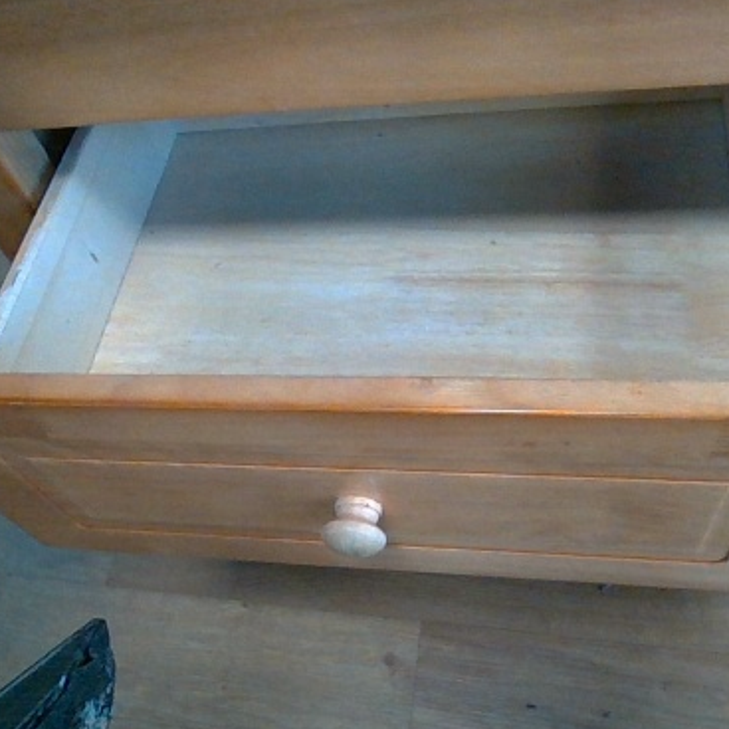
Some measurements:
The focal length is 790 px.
the drawer at column 537, row 329 fingertip range: 12.0 inches.
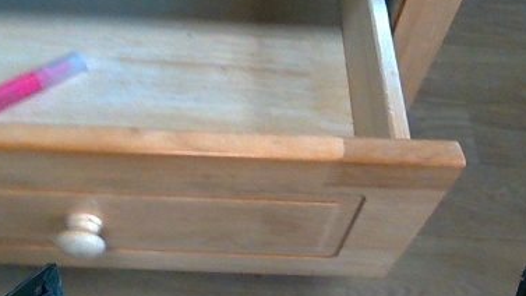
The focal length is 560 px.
the drawer at column 246, row 159 fingertip range: 5.7 inches.
